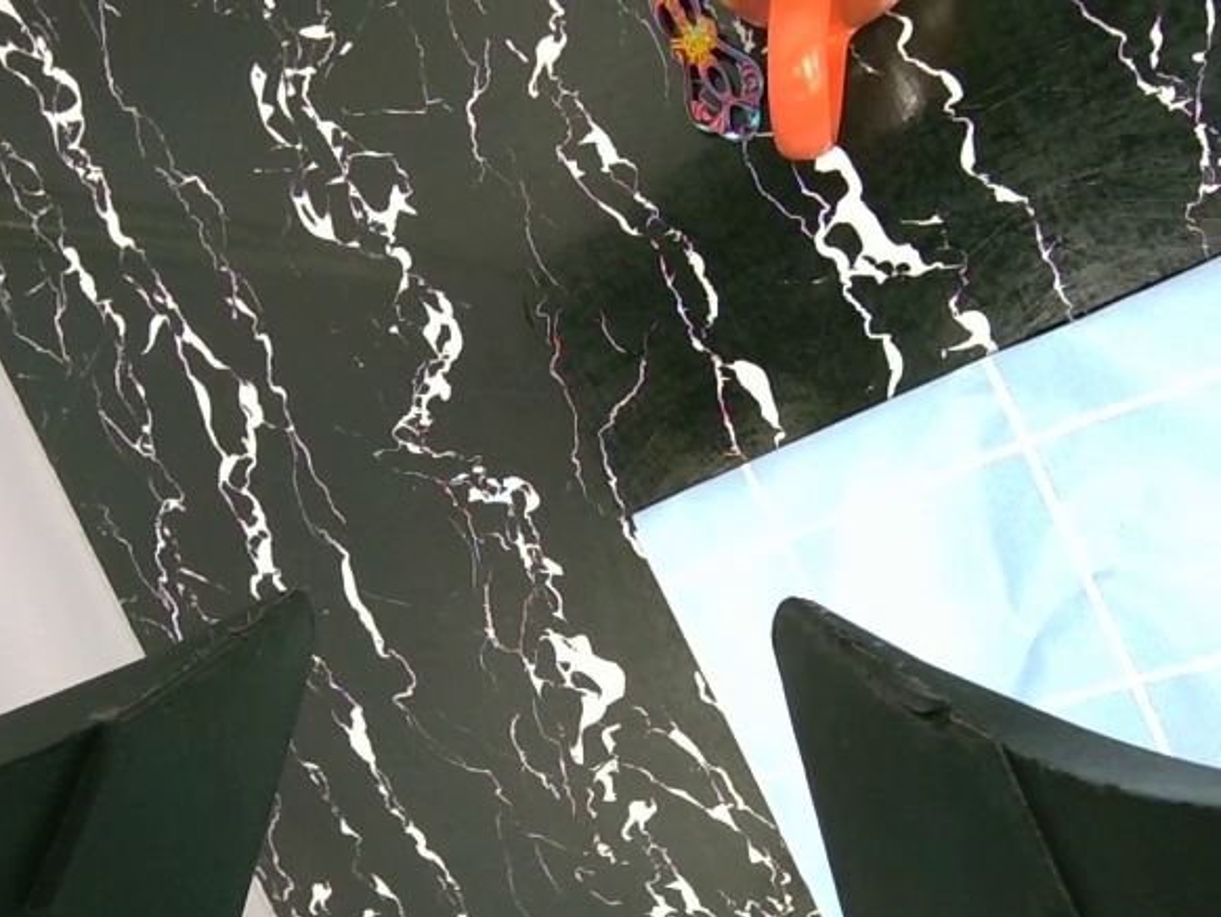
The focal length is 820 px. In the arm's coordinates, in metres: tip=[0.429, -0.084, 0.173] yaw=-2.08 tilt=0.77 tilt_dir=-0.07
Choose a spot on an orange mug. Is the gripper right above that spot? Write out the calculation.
Orange mug: pixel (808, 57)
Spot straight below the gripper: (714, 490)
Offset right in the image: about 0.033 m
Offset up in the image: about 0.113 m
Image right, in the arm's axes = (cos(yaw), sin(yaw)) = (cos(-2.08), sin(-2.08)) = (-0.487, -0.873)
Image up, in the arm's axes = (-sin(yaw), cos(yaw)) = (0.873, -0.487)
Move = offset right * image right + offset up * image up = 0.033 * (-0.487, -0.873) + 0.113 * (0.873, -0.487) = (0.083, -0.084) m
Goal = tip + move = (0.429, -0.084) + (0.083, -0.084) = (0.512, -0.168) m
Distance to move = sqrt(0.083^2 + (-0.084)^2) = 0.118 m
Lined up (within 0.02 m)? 0.118 >= 0.02, so no
